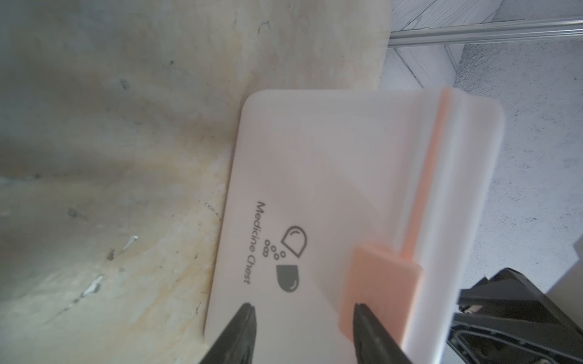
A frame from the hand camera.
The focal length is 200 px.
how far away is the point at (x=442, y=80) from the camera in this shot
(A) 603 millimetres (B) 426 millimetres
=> A
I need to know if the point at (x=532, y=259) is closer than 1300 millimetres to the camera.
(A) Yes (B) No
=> A
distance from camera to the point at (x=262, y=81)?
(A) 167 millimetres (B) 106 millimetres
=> A
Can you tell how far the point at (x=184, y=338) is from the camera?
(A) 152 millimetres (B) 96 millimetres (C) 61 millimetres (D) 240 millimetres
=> A
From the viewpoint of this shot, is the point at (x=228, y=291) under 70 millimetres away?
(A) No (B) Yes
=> A
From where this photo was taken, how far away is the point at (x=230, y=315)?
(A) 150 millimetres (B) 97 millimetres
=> A
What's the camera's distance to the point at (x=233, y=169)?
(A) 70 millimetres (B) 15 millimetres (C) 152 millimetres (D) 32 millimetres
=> C
